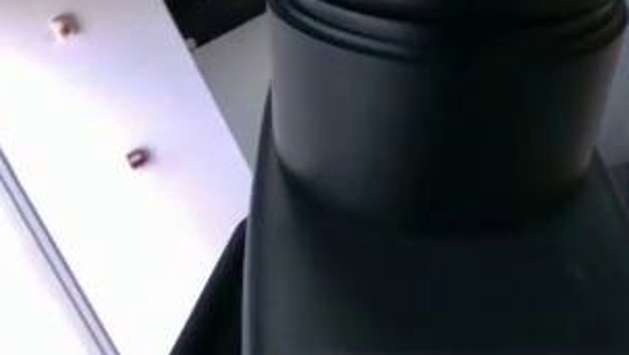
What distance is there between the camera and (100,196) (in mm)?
3608

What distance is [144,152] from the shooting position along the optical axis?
142.09 inches

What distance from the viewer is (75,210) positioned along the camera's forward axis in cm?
360.5

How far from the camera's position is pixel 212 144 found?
11.897ft

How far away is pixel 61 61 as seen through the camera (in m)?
3.606

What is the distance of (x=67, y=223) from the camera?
11.830 ft

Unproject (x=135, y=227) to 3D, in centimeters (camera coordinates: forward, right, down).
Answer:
(361.4, -93.6, 26.8)

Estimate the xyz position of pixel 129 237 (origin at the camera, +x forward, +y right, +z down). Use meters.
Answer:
(3.616, -0.970, 0.323)

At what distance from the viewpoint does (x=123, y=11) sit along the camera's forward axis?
360.3 cm

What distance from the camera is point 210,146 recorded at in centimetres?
362.5

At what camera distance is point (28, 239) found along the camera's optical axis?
3519 mm
